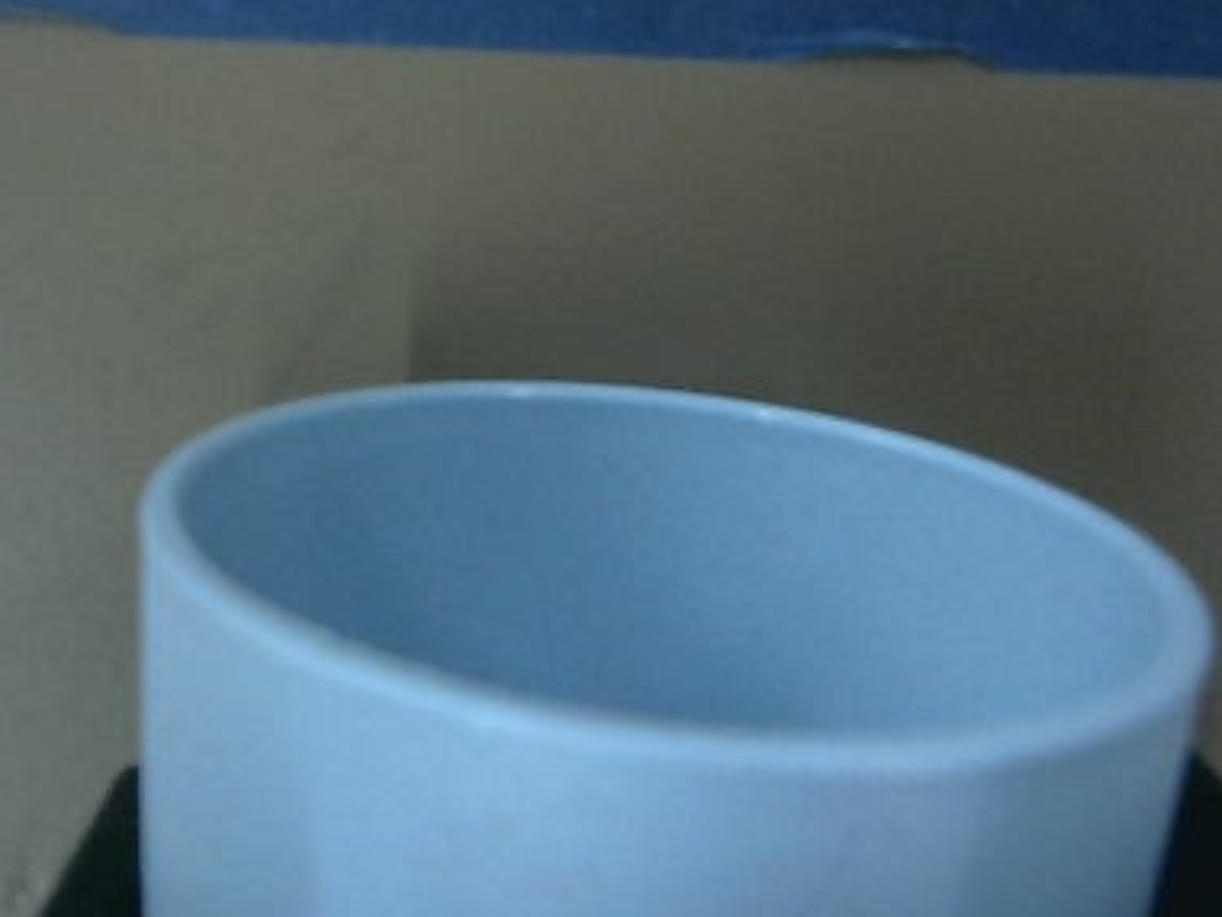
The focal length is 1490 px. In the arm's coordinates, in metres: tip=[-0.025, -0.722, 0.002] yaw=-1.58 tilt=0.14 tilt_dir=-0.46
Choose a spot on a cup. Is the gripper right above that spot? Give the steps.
Cup: at (541, 777)
Spot straight below the gripper: (648, 790)
Gap right in the picture: about -0.014 m
Gap up in the picture: about 0.024 m
Picture right, in the arm's axes = (cos(yaw), sin(yaw)) = (cos(-1.58), sin(-1.58)) = (-0.009, -1.000)
Picture up, in the arm's axes = (-sin(yaw), cos(yaw)) = (1.000, -0.009)
Move = gap right * picture right + gap up * picture up = -0.014 * (-0.009, -1.000) + 0.024 * (1.000, -0.009) = (0.024, 0.014) m
New position = tip + move = (-0.025, -0.722) + (0.024, 0.014) = (-0.001, -0.708) m
Length of the move = sqrt(0.024^2 + 0.014^2) = 0.028 m
Lined up (within 0.02 m)? 0.028 >= 0.02, so no
